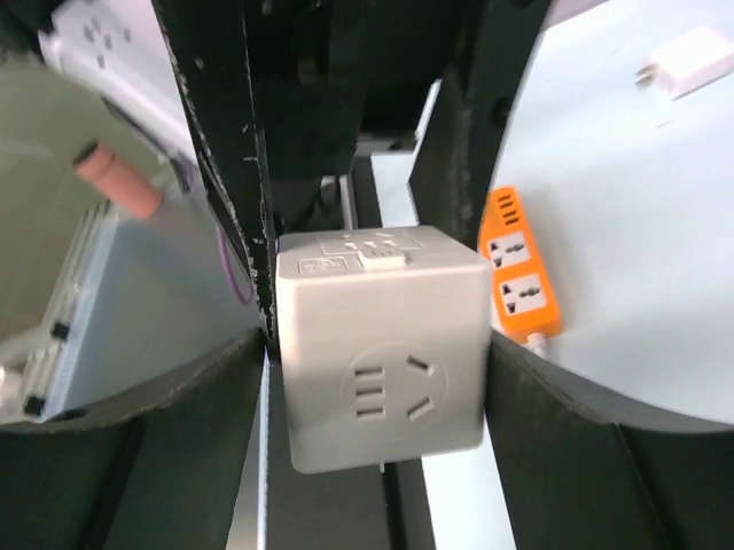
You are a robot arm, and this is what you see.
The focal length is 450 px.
**Roughly how far is the spot at pixel column 212, row 504 from the spot at pixel column 332, row 139 in the actual scene? (Unit: centimeters) Return JSON.**
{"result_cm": 13}

**Calculate the distance from the spot at pixel column 145, row 329 to the spot at pixel column 77, row 245. (Unit: centimeters) Return JSON.**
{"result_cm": 35}

**Give the depth of the spot at pixel column 77, row 245 relative to the camera. (Unit: centimeters) Return JSON.**
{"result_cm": 87}

**From the camera's point of view, is the spot at pixel column 212, row 504 or the spot at pixel column 163, row 261 farther away? Return JSON.**
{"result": "spot at pixel column 163, row 261"}

**distance from the spot at pixel column 343, row 165 to the spot at pixel column 240, row 446? (Unit: centimeters) Return JSON.**
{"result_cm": 12}

**Which is closer: the spot at pixel column 332, row 139, the spot at pixel column 240, row 446? Return JSON.**
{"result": "spot at pixel column 240, row 446"}

**As seen in the photo, which lies farther from the camera: the spot at pixel column 145, row 329 or the spot at pixel column 343, row 165? Return JSON.**
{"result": "spot at pixel column 145, row 329"}

